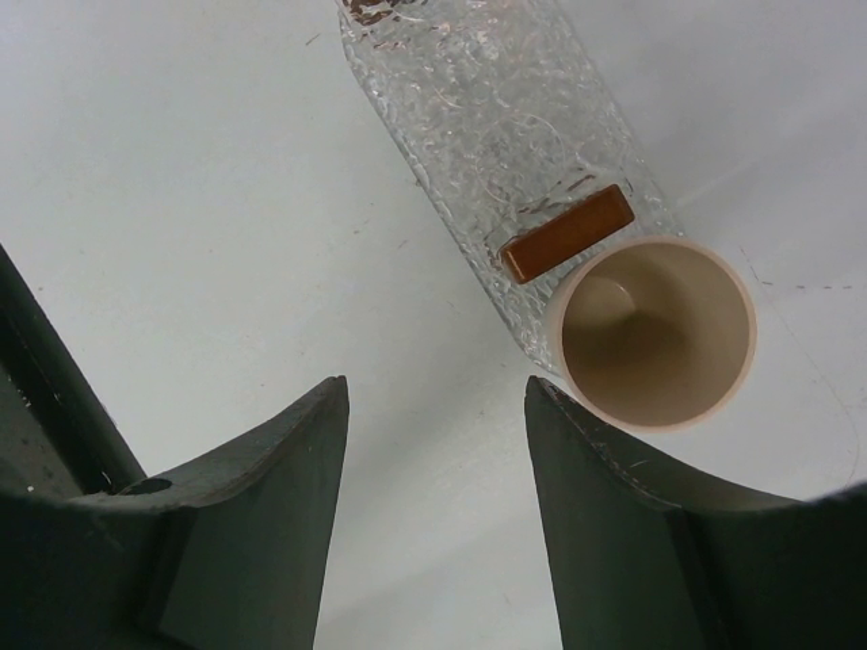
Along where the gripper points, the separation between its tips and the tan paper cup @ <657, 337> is 9.1 centimetres.
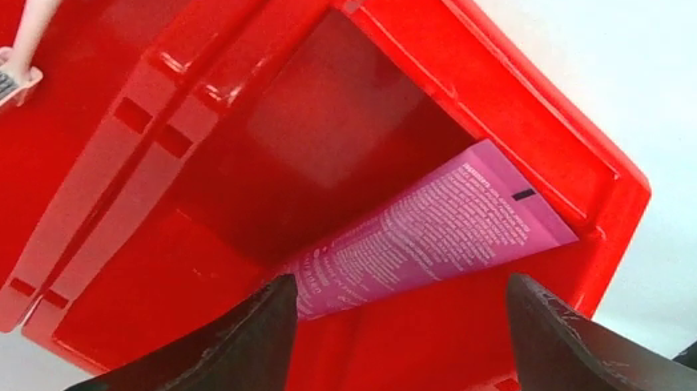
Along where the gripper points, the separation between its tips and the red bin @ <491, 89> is 2.7 centimetres.
